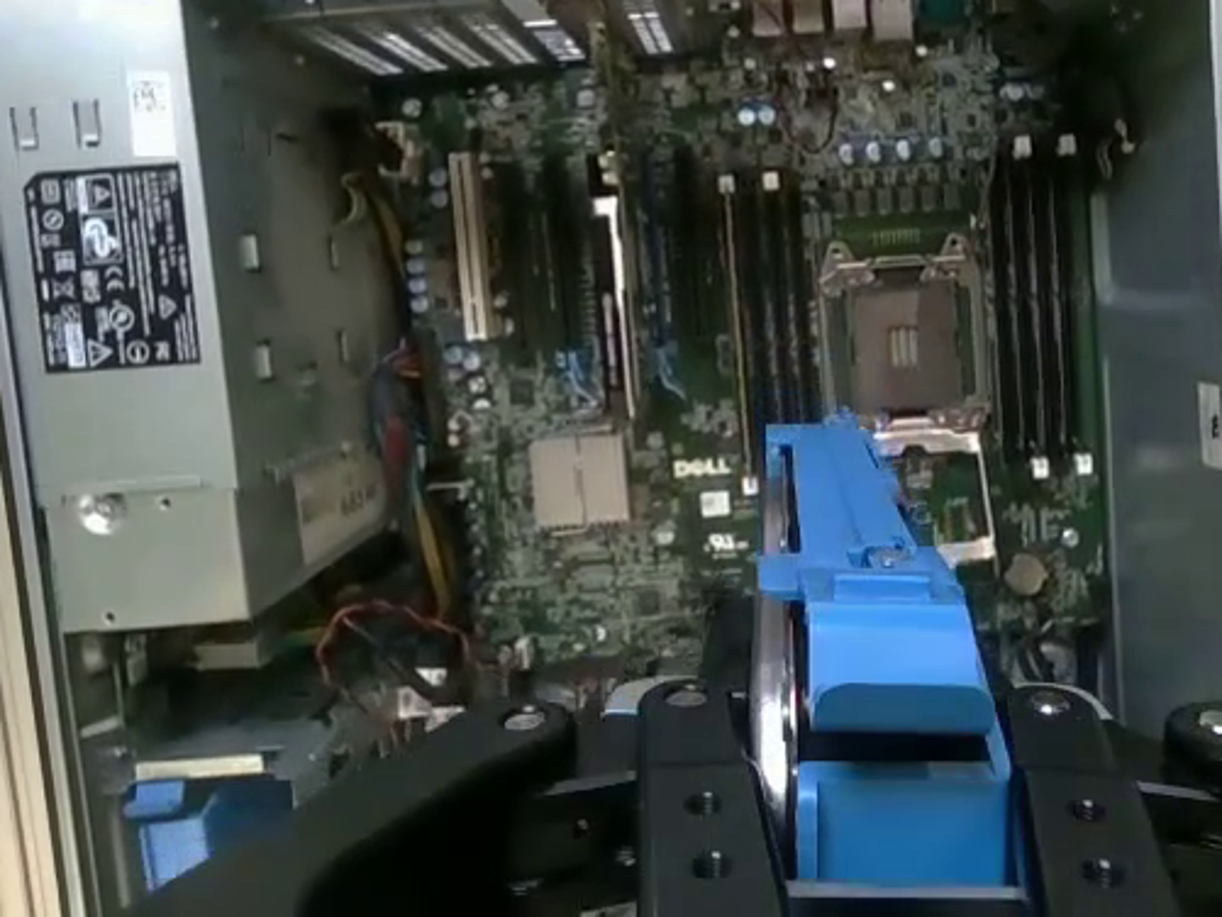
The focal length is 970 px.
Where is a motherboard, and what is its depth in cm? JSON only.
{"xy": [667, 259], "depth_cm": 45.4}
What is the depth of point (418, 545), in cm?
39.7
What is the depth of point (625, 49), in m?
0.417
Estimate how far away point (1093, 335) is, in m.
0.458
